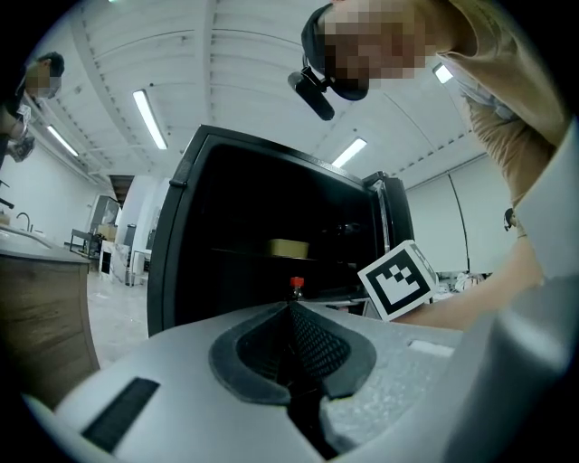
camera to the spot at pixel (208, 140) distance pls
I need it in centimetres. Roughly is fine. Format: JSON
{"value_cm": 16}
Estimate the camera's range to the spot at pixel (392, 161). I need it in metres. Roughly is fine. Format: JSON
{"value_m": 2.18}
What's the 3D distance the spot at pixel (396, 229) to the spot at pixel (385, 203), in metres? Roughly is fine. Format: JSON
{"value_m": 0.06}
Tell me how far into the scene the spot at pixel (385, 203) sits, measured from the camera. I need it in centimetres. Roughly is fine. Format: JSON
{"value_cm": 25}
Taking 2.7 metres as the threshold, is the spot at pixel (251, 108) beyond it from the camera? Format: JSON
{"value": false}
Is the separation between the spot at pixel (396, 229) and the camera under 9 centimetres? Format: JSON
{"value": false}
